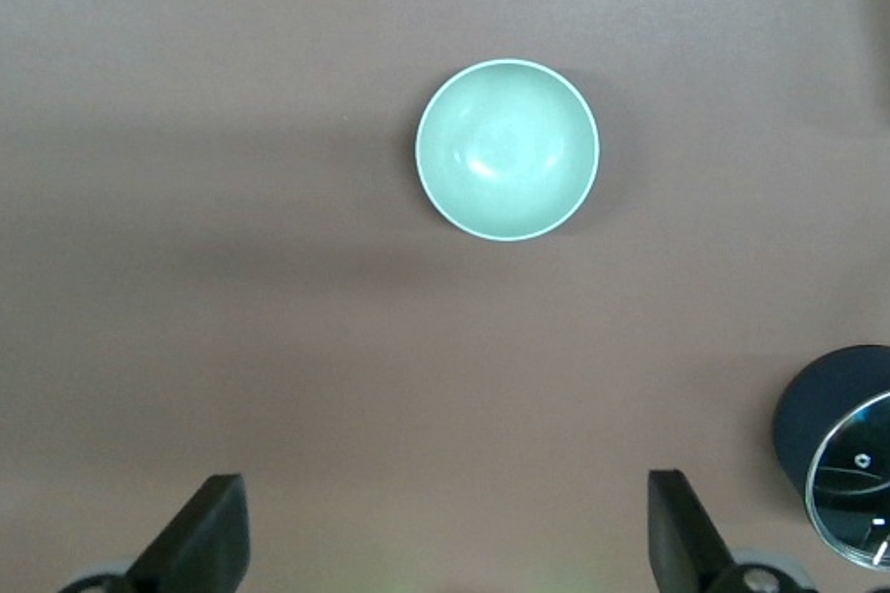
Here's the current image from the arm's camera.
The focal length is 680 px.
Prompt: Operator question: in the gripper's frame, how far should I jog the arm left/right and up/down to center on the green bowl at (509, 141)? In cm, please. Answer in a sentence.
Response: It's 2.6 cm right and 8.8 cm up.

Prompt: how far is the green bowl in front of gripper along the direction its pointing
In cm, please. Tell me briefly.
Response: About 39.5 cm.

